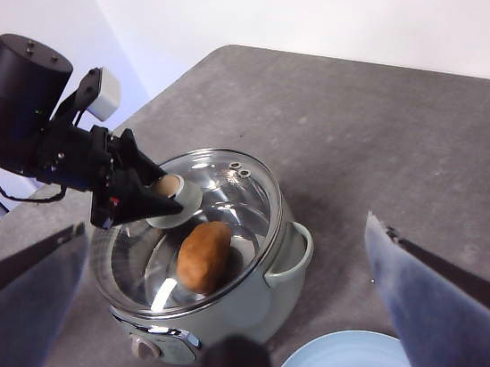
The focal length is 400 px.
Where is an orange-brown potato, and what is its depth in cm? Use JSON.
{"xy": [203, 252], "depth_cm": 47.8}
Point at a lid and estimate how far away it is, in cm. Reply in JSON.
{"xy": [135, 254], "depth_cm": 52.1}
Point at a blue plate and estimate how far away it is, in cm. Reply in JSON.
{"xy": [346, 350], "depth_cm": 43.3}
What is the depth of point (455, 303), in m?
0.09
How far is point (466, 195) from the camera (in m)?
0.53
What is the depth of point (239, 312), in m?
0.42
